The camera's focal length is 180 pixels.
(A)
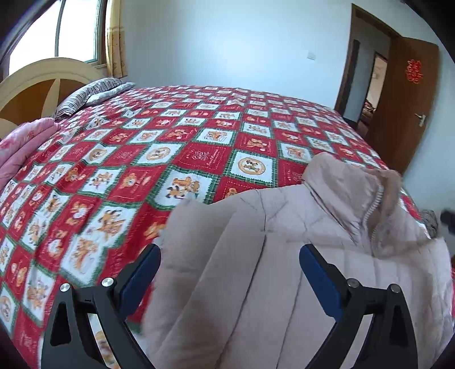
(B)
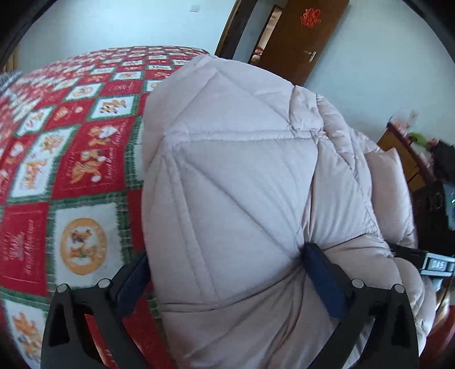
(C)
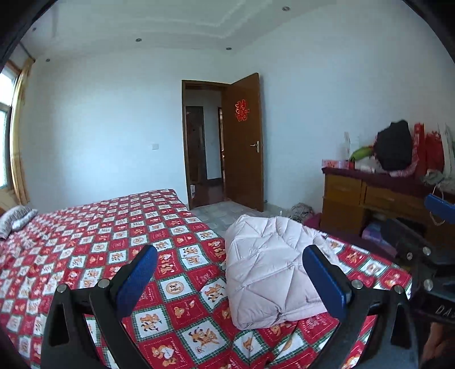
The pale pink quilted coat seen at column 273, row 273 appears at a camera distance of 33.3 centimetres.
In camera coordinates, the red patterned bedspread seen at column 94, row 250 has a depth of 52.1 centimetres.
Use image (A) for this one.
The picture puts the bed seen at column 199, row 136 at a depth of 36.6 centimetres.
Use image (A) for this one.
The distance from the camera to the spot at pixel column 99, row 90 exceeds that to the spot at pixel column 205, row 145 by 42.0 centimetres.
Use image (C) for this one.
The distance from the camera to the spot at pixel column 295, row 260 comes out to 35.3 centimetres.
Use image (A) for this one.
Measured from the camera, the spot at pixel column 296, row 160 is 33.7 centimetres away.
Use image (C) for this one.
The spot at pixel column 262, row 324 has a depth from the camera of 24.4 centimetres.
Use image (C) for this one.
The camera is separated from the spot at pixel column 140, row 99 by 189.8 centimetres.
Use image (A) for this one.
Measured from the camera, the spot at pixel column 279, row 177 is 29.1 centimetres away.
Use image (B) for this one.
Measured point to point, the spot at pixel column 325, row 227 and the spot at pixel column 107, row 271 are 16.2 centimetres apart.
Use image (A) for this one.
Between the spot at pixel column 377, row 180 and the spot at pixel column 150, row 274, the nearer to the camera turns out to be the spot at pixel column 150, row 274.
